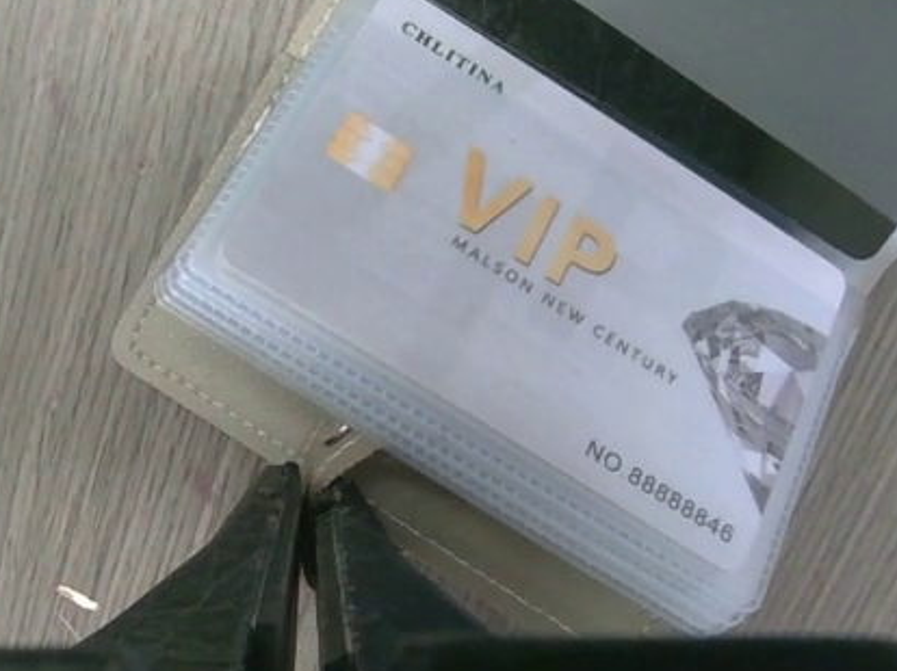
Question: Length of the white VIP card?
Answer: 85 mm.

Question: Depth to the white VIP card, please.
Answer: 131 mm.

